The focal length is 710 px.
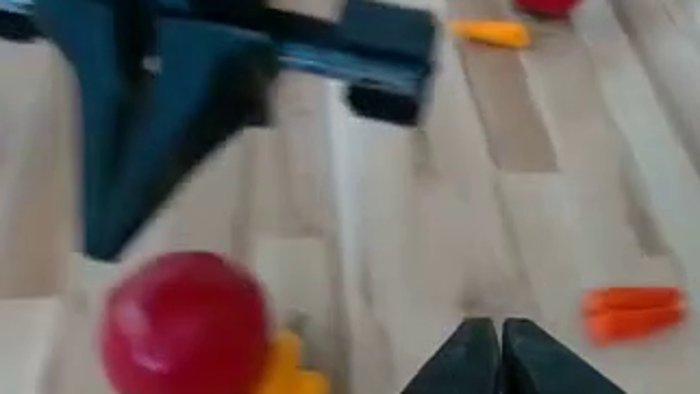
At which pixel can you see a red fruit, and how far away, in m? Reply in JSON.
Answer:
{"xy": [185, 336], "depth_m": 0.269}

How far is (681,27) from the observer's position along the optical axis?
1.687ft

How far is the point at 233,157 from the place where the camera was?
404mm

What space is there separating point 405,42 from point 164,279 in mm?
134

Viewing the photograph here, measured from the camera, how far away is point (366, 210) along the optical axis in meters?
0.38

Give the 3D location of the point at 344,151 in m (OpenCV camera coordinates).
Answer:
(-0.002, -0.026, 0.412)

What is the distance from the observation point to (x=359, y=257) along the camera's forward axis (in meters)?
0.36

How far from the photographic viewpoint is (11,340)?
1.065 ft

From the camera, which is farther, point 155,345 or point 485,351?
point 155,345

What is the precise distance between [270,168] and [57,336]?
137mm

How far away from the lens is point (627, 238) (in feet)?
1.23

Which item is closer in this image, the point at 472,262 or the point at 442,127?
the point at 472,262

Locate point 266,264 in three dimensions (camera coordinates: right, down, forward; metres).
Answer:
(-0.040, 0.034, 0.357)

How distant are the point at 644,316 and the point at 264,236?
0.640 feet

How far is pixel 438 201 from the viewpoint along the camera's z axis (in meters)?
0.39

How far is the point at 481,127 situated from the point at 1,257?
266 millimetres

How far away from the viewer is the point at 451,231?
374 millimetres

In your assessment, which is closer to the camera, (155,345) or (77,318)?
(155,345)
